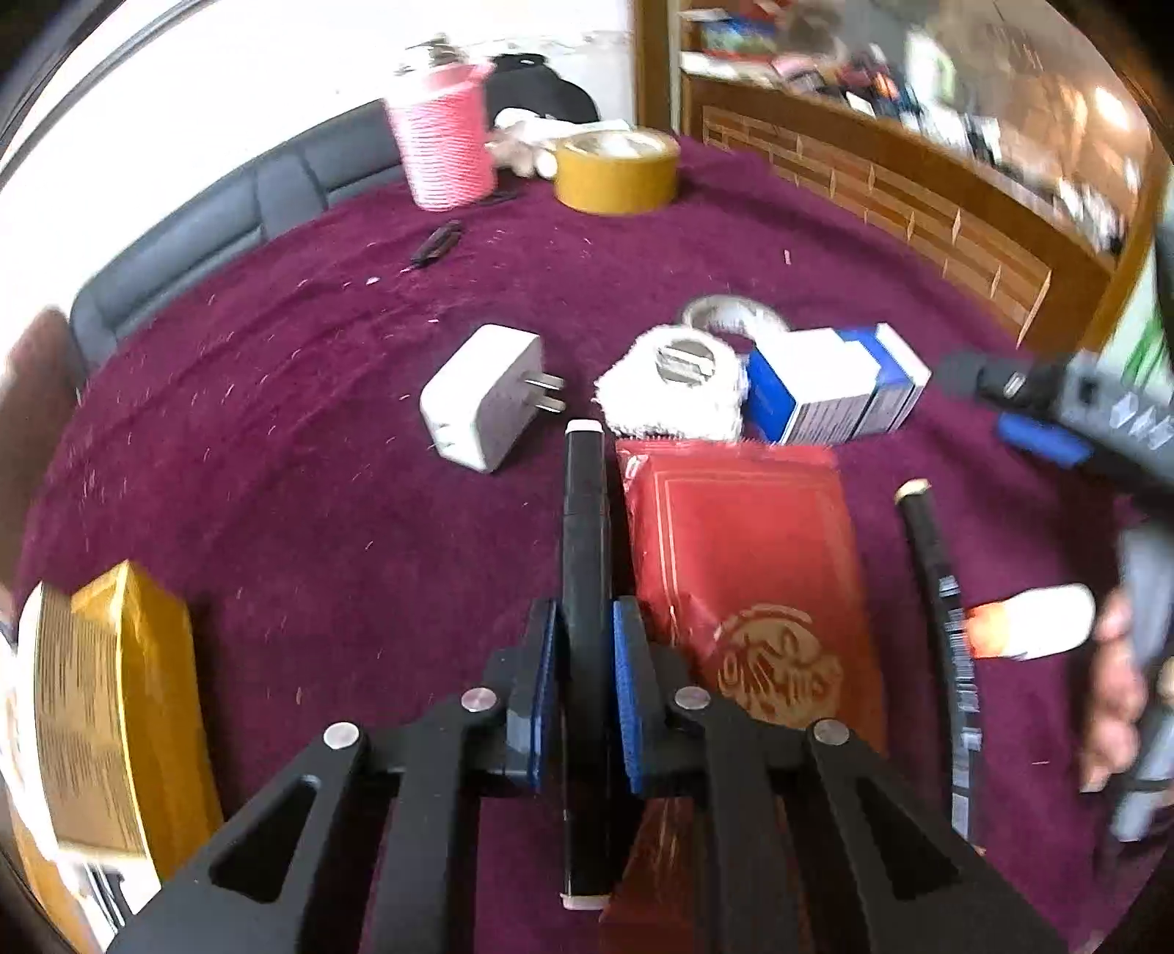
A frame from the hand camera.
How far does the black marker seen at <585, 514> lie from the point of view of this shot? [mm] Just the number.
133
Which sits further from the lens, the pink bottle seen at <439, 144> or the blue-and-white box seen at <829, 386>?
pink bottle
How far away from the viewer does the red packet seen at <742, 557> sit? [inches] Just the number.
5.0
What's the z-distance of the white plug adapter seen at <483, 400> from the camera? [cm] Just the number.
15.2
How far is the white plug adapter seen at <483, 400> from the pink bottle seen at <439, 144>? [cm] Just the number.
31.8
